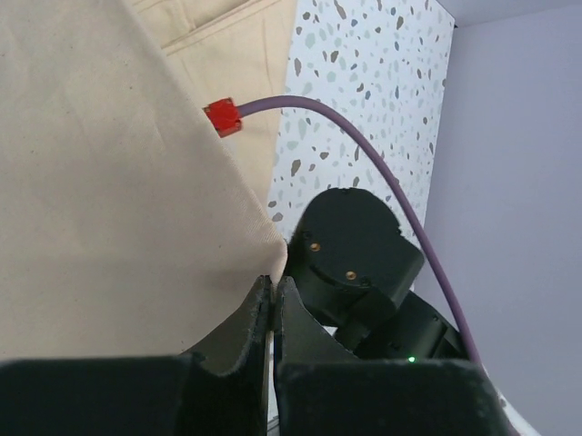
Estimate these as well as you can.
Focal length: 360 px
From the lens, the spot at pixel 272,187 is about 44.2 centimetres away.
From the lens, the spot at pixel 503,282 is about 70.9 centimetres away.
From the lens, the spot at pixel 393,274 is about 17.3 centimetres away.
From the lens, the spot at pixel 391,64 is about 58.0 centimetres away.
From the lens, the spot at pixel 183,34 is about 32.4 centimetres away.
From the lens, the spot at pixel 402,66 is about 60.7 centimetres away.
